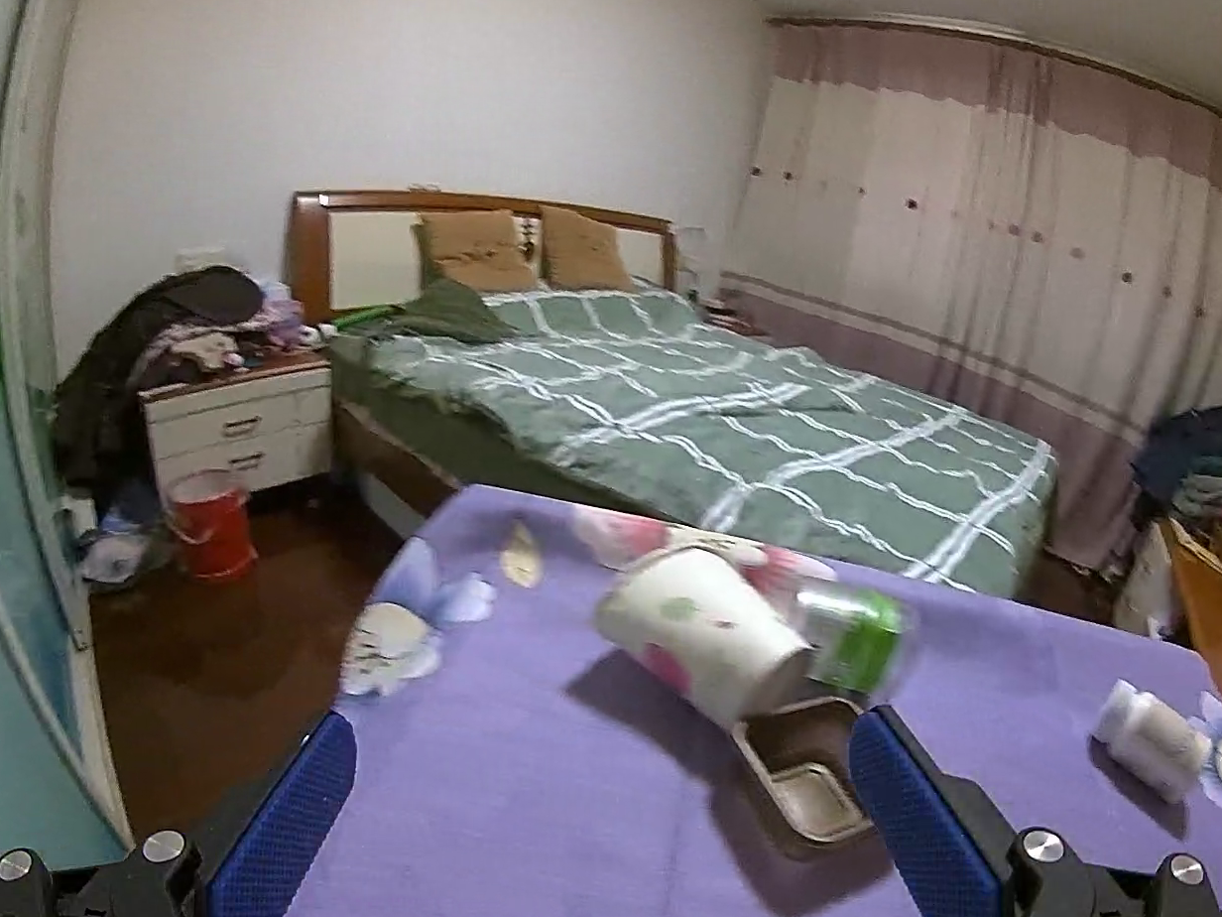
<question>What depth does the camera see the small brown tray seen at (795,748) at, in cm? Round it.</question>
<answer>25</answer>
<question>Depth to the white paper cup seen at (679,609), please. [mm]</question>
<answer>269</answer>
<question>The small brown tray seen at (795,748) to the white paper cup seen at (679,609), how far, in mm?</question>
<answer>83</answer>
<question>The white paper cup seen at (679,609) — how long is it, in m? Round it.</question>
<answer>0.10</answer>
